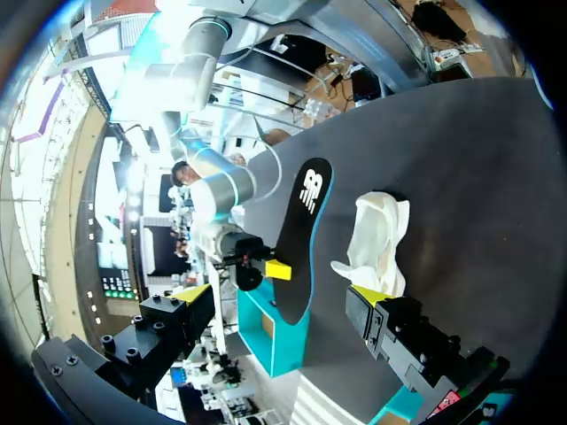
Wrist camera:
Out of the spot at [146, 272] and the spot at [369, 293], closest to the camera is the spot at [369, 293].
The distance from the spot at [369, 293] to the spot at [128, 255] is 7.5 m.
The spot at [128, 255] sits 5.0 m from the camera.
The spot at [393, 161] sits 0.4 m from the camera.
Of the spot at [239, 146] and the spot at [133, 259], the camera is farther from the spot at [133, 259].
Seen from the camera, the spot at [214, 234] lies at a depth of 0.4 m.
A straight line from the spot at [133, 259] to the spot at [214, 234] would be 7.2 m long.
